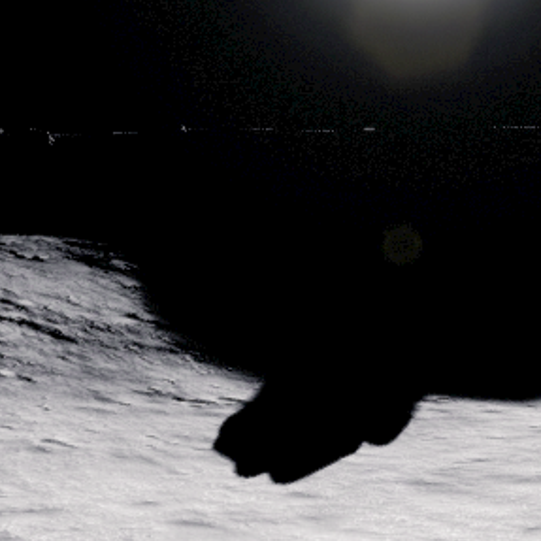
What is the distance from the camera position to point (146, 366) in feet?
68.6

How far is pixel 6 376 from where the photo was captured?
60.0 feet

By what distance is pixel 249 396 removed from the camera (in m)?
18.5

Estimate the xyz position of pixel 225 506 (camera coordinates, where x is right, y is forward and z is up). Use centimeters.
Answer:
(-67, 939, -373)

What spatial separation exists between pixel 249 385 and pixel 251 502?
398 inches

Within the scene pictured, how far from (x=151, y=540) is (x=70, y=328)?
17.4 m

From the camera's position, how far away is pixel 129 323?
26263 millimetres

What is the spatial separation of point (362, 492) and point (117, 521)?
3.84m

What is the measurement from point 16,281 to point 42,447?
19343 millimetres

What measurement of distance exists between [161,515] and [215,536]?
1.19 metres

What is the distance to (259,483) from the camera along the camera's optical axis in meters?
10.6

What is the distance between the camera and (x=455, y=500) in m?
9.25

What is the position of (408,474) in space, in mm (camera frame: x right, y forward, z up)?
(2640, 10975, -3958)

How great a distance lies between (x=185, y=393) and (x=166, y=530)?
400 inches

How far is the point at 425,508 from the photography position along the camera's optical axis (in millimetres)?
8937

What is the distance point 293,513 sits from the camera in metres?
8.96

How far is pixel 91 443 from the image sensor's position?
42.4ft

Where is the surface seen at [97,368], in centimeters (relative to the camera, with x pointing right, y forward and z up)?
(-521, 2017, -324)
